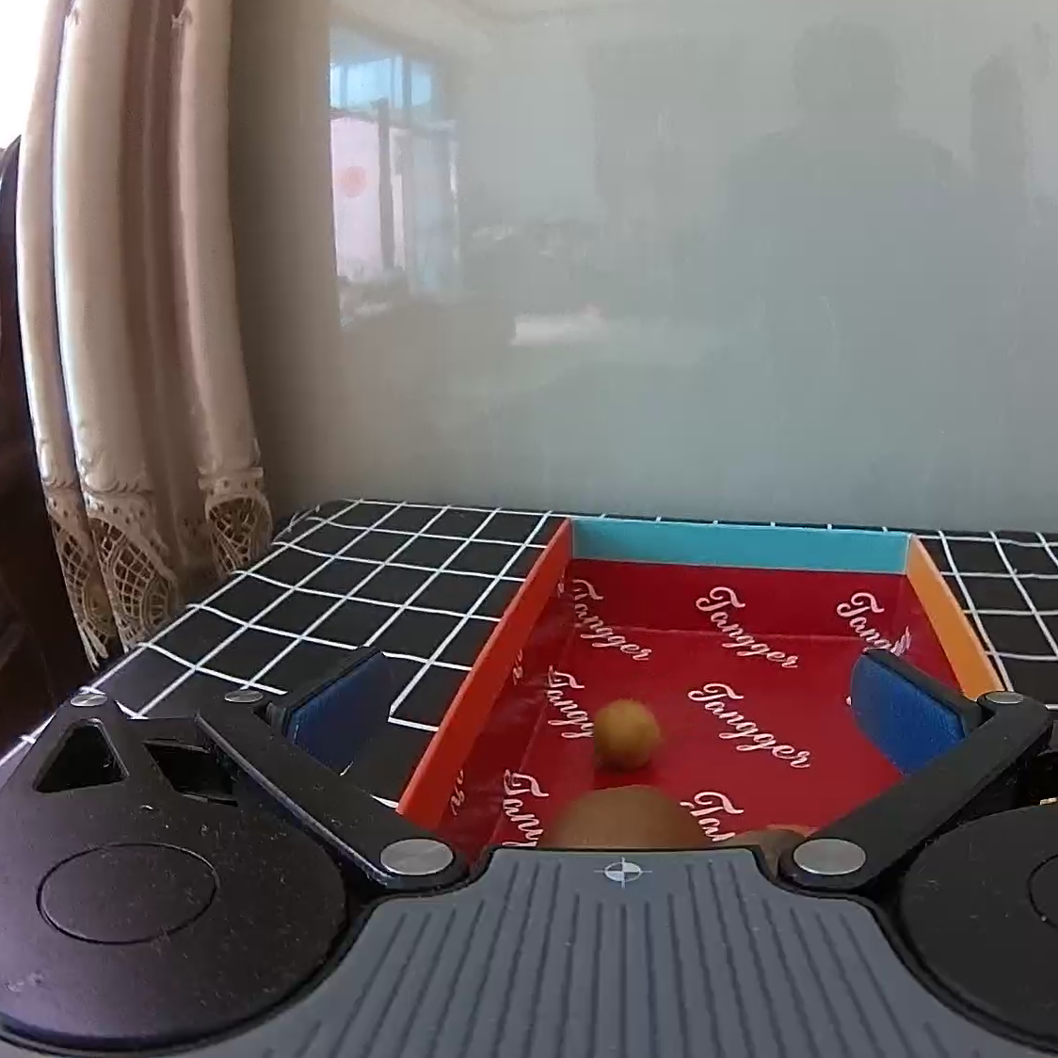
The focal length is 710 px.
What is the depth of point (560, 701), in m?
0.287
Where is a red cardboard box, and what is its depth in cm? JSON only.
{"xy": [924, 586], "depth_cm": 28.0}
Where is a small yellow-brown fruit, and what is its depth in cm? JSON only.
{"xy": [625, 733], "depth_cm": 24.2}
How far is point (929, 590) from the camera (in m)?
0.274
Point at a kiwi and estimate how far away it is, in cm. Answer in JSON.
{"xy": [625, 813], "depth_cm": 16.9}
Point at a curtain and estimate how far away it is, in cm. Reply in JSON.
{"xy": [144, 258], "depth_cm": 45.4}
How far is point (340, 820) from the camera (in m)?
0.065
